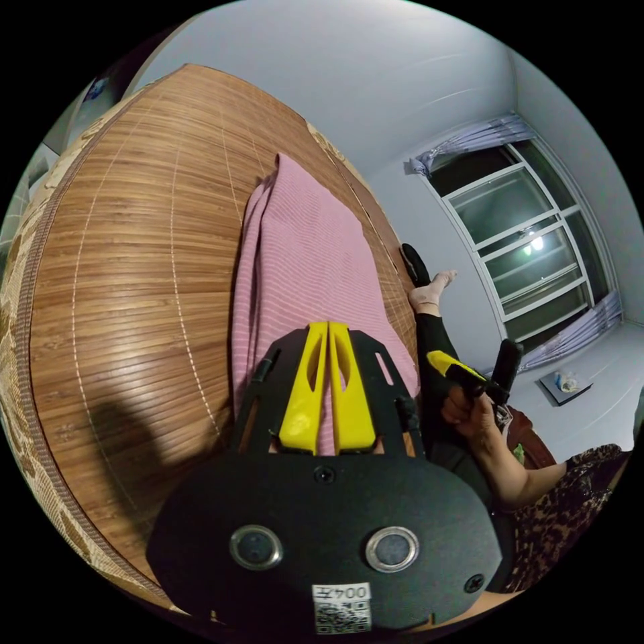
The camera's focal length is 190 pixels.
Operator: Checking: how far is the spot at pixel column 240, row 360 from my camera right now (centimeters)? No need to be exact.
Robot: Its depth is about 12 cm.
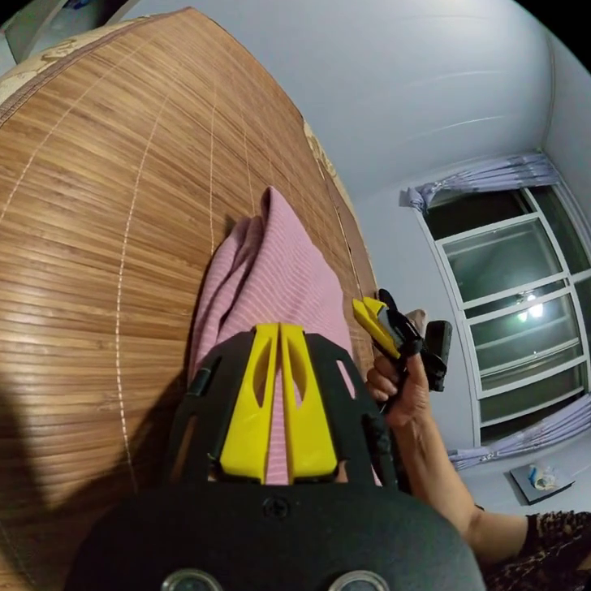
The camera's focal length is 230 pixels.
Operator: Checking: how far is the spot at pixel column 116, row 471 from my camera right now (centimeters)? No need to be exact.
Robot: Its depth is about 6 cm.
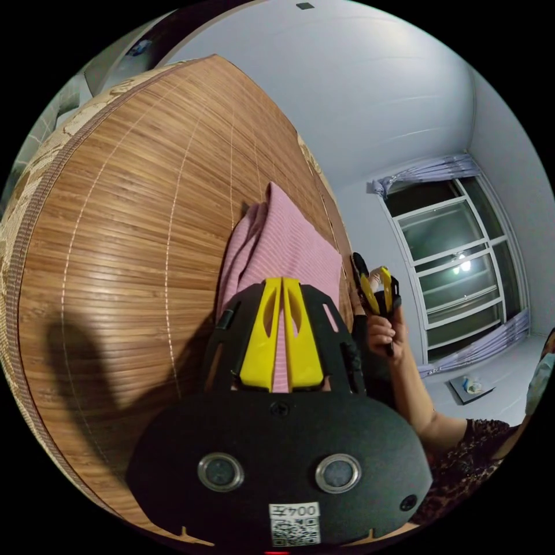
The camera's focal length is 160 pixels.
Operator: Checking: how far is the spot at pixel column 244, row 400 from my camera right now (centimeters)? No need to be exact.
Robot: Its depth is about 5 cm.
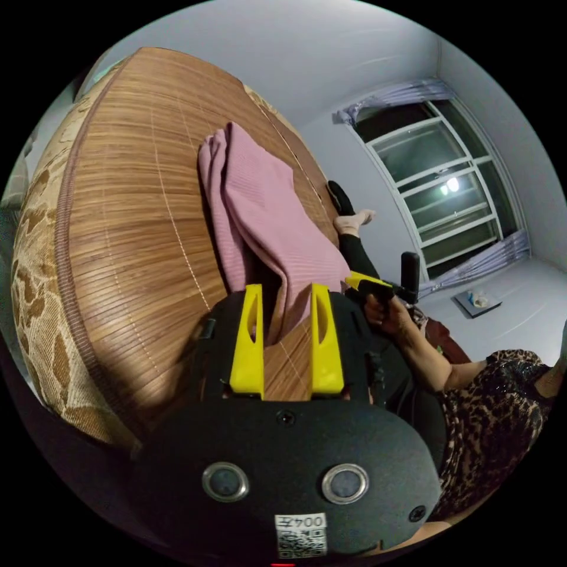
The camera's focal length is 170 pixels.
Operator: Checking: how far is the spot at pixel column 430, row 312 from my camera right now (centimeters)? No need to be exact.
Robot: Its depth is about 159 cm.
